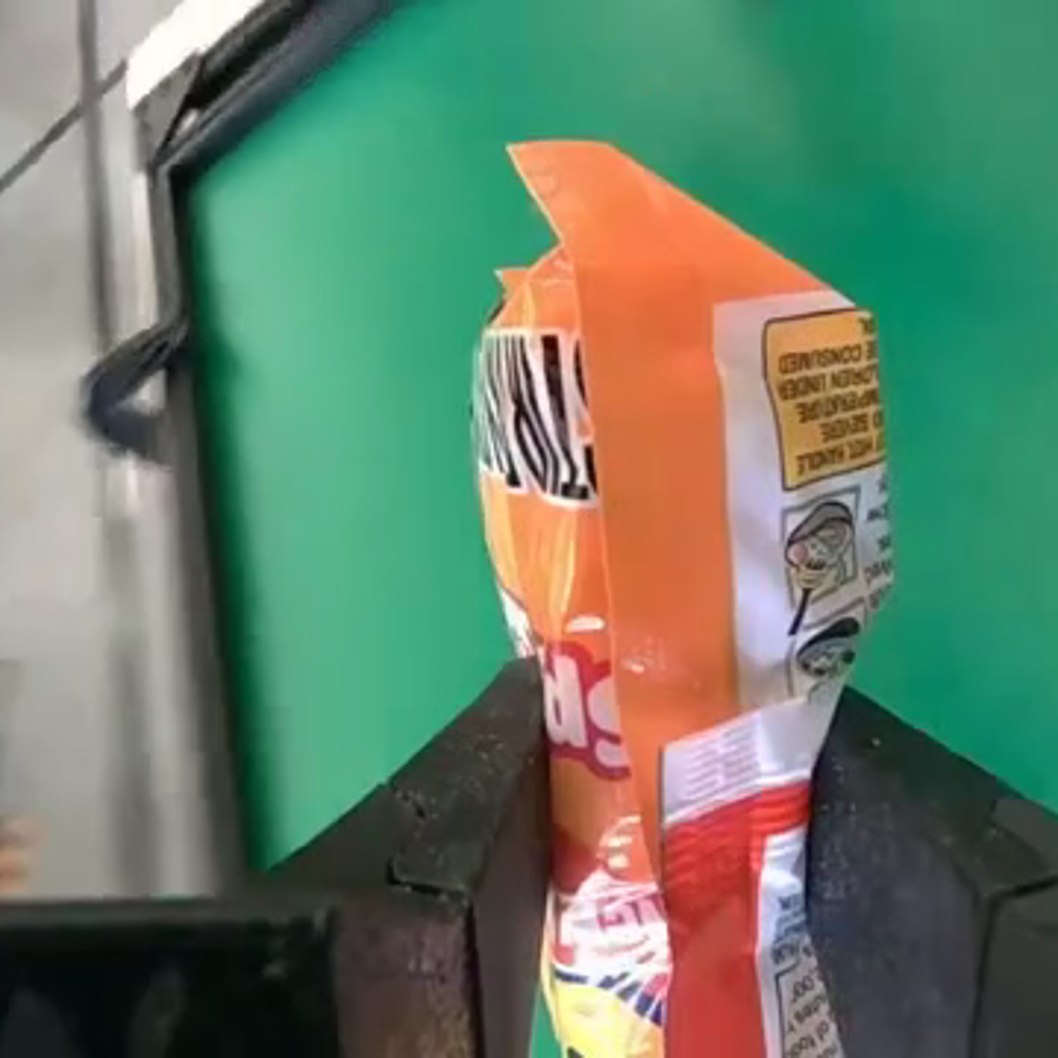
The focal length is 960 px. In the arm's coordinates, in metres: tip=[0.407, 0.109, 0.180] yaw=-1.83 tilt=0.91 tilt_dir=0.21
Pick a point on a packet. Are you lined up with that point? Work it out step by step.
Packet: at (659, 589)
Spot straight below the gripper: (669, 704)
Gap right in the picture: about 0.013 m
Gap up in the picture: about 0.001 m
Picture right, in the arm's axes = (cos(yaw), sin(yaw)) = (cos(-1.83), sin(-1.83)) = (-0.256, -0.967)
Picture up, in the arm's axes = (-sin(yaw), cos(yaw)) = (0.967, -0.256)
Move = gap right * picture right + gap up * picture up = 0.013 * (-0.256, -0.967) + 0.001 * (0.967, -0.256) = (-0.002, -0.013) m
Target = tip + move = (0.407, 0.109) + (-0.002, -0.013) = (0.405, 0.096) m
Distance to move = sqrt((-0.002)^2 + (-0.013)^2) = 0.013 m
Lined up (within 0.02 m)? 0.013 < 0.02, so yes
